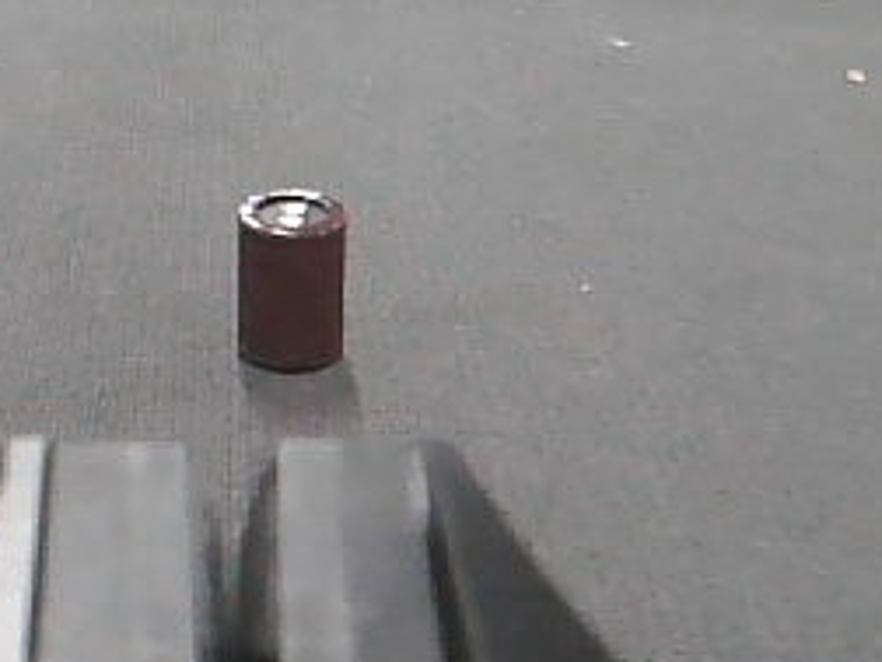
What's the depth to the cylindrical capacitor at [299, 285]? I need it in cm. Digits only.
45.7
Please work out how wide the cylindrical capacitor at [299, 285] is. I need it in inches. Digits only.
1.1
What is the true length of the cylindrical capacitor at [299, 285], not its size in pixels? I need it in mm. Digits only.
50
